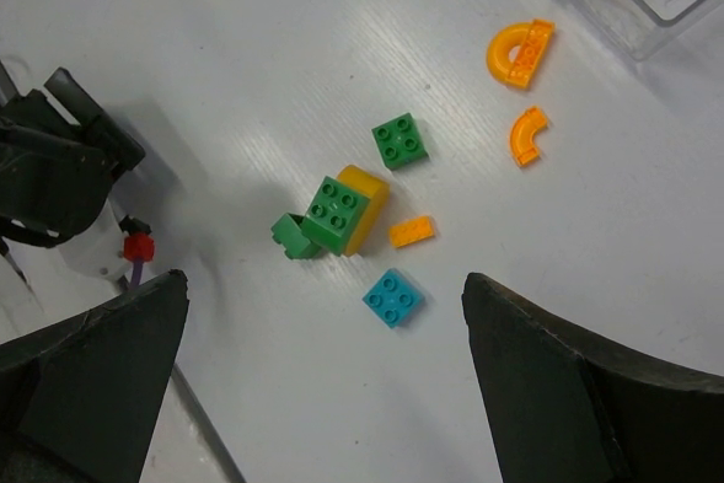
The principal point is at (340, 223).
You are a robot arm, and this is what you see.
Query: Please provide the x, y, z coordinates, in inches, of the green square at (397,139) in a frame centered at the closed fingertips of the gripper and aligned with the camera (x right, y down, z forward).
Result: [1.9, -3.2, 8.2]
